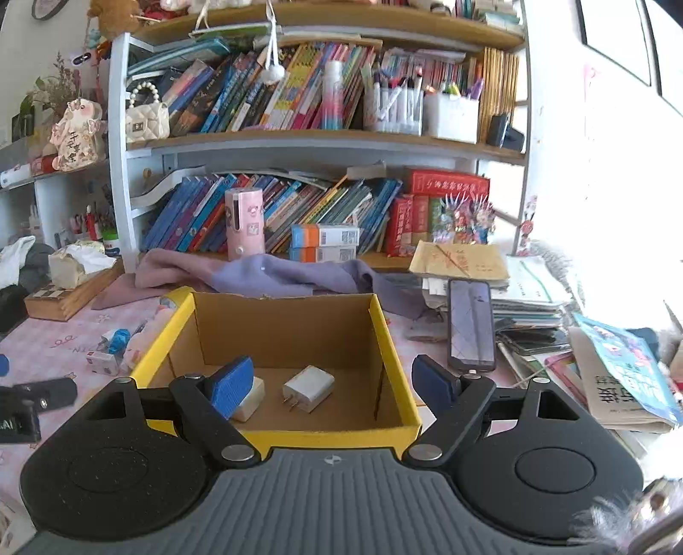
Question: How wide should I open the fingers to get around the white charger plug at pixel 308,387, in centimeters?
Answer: ~6.3 centimeters

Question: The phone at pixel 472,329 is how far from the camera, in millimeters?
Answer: ~454 millimeters

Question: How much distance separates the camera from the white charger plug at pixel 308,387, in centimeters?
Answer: ~36.6 centimeters

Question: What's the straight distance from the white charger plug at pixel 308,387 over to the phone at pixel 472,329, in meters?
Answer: ~0.265 meters

